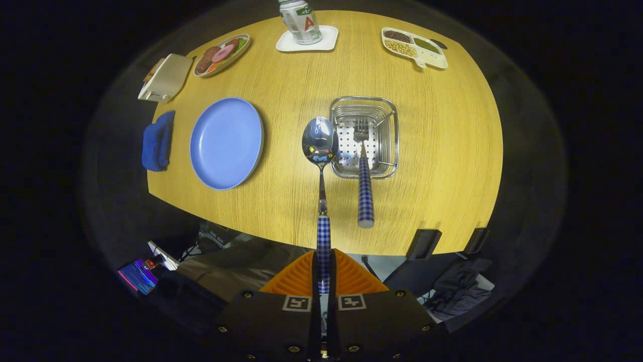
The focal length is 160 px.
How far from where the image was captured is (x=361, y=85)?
238mm

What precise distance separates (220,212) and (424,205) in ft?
1.437

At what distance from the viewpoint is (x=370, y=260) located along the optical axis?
1.020 meters

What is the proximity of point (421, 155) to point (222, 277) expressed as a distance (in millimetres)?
542

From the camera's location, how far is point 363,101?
0.244 meters

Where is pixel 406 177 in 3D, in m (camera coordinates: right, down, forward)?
(0.139, -0.020, 0.261)

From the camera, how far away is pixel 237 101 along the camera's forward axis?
0.821 ft

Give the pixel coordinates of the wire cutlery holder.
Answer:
(347, 149)

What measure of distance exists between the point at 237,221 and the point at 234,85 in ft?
1.194

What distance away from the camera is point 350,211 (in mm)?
286

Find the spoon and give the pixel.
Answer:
(320, 143)

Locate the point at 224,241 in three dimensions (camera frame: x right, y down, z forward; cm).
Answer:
(-64.7, 39.3, 86.4)

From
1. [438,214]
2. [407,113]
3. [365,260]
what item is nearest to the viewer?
[407,113]

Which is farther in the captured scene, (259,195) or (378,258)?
(378,258)

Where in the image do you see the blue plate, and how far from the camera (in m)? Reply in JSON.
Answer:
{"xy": [227, 143], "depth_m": 0.287}

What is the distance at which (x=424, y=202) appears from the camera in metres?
0.264

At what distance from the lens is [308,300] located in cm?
6.3

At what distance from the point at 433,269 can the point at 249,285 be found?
2.083 feet

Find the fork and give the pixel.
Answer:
(364,176)

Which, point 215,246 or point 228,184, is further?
point 215,246

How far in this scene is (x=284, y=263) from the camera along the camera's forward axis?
48.5 centimetres
